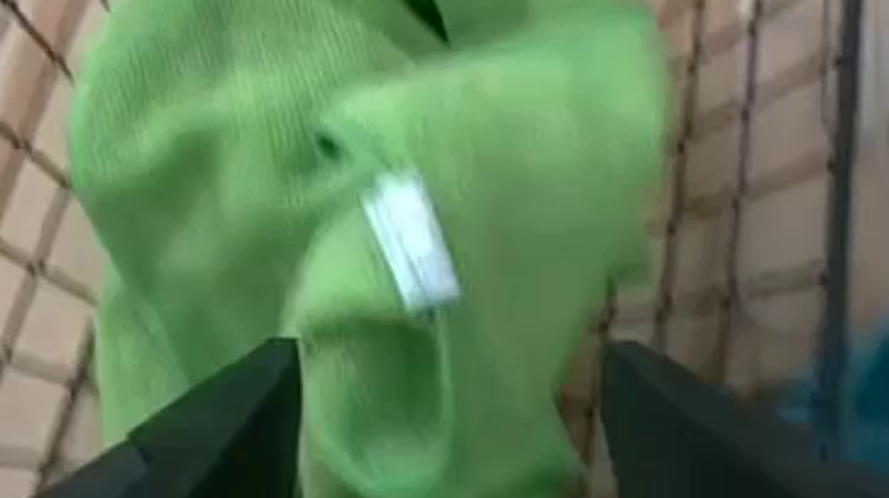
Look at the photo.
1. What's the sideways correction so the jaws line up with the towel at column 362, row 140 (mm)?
16 millimeters left.
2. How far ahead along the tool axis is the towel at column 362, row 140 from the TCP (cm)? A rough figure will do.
Roughly 8 centimeters.
